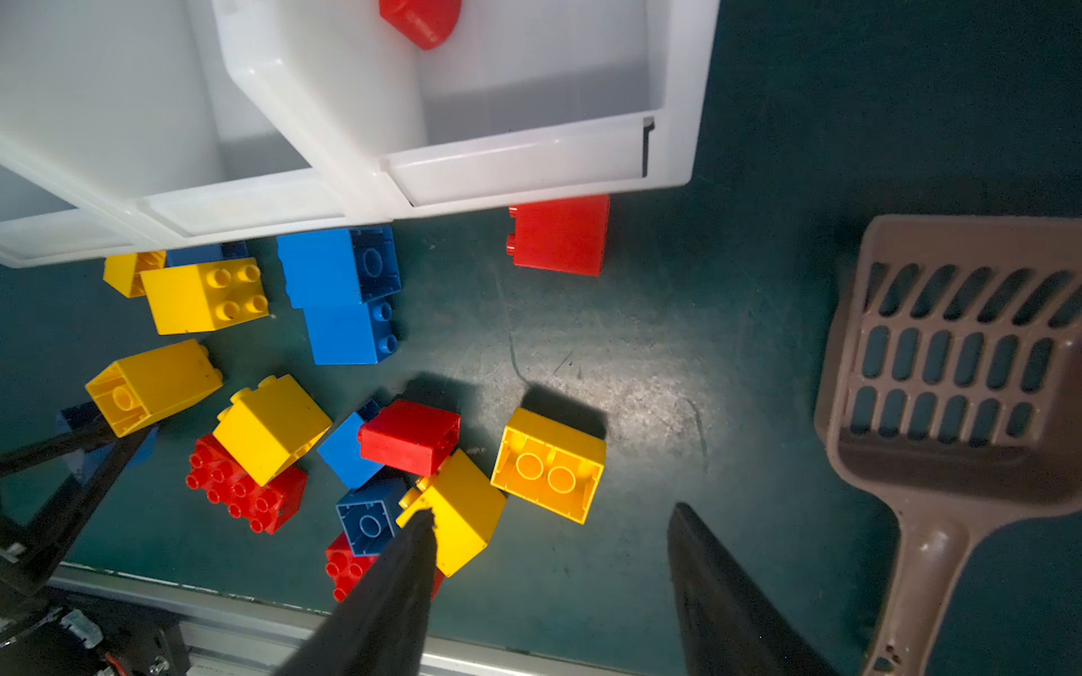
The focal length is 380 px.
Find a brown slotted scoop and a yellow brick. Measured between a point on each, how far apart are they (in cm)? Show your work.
Brown slotted scoop: pixel (948, 407), depth ≈ 15.7 cm
Yellow brick: pixel (148, 386), depth ≈ 20.6 cm
Gap across the image ≈ 38.1 cm
Depth gap = 20.6 - 15.7 = 4.9 cm
Distance = sqrt(gap across the image^2 + depth gap^2) = sqrt(38.1^2 + 4.9^2) = 38.4 cm
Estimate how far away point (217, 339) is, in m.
0.237
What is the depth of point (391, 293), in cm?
19.2
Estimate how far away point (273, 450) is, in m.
0.202
